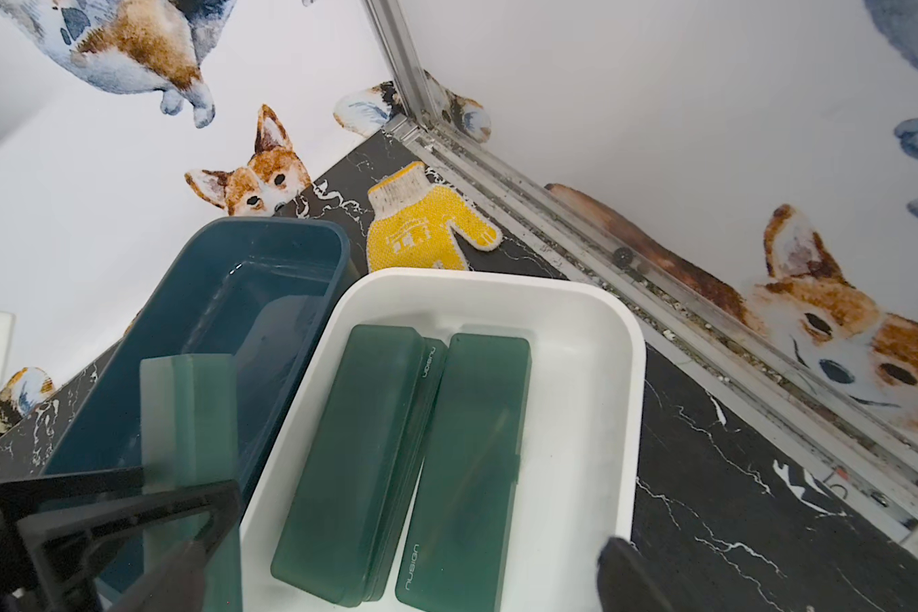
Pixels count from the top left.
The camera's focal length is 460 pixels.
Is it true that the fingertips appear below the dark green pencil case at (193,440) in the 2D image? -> Yes.
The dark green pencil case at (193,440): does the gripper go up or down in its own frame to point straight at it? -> It's down in the gripper's frame.
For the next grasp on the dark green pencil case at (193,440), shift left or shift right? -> I'd say left.
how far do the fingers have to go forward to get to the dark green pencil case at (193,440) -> About 3.5 in.
